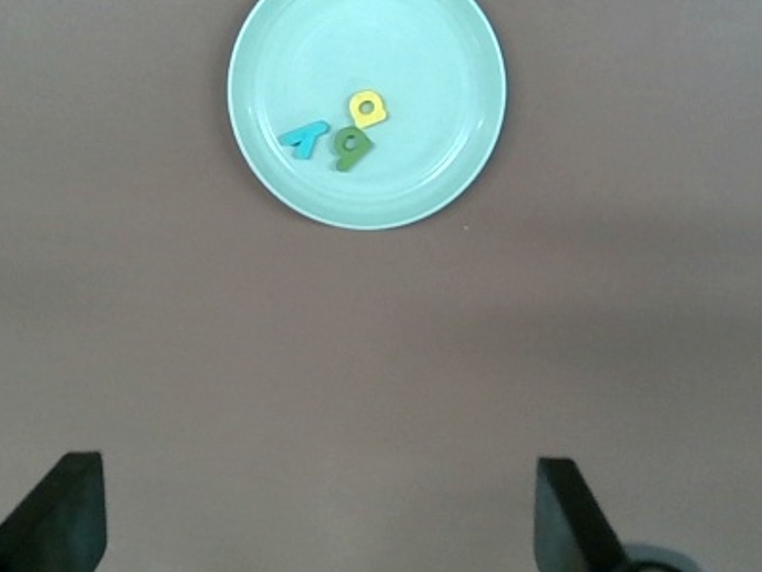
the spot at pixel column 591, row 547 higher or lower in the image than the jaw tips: Lower
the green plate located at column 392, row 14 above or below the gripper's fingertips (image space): Above
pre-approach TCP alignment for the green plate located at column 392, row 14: Right 2.7 cm and up 15.5 cm
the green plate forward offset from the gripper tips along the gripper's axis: 38.8 cm
